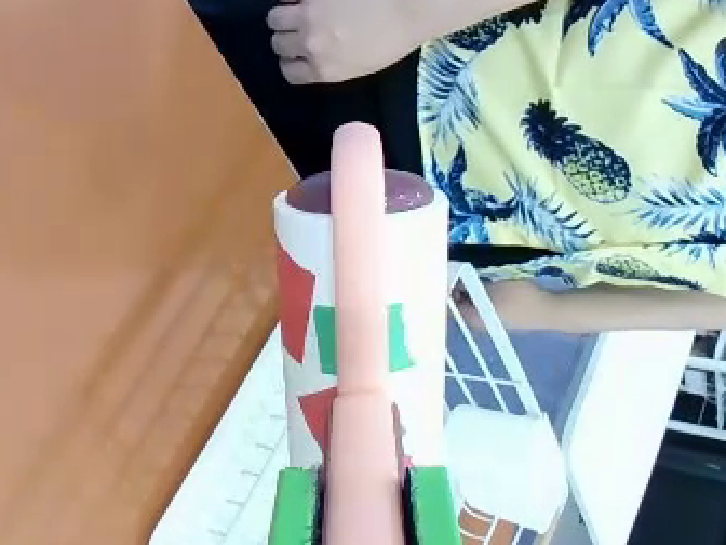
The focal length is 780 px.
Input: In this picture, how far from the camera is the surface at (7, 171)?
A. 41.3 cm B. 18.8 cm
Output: A
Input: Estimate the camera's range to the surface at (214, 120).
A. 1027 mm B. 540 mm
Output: B
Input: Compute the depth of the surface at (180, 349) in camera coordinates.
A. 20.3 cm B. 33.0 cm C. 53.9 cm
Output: C
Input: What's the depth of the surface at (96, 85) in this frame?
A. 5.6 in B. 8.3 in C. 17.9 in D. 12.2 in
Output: C
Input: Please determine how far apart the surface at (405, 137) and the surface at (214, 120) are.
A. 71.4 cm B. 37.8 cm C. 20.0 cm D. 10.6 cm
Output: C
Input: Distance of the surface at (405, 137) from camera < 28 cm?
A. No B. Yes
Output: A
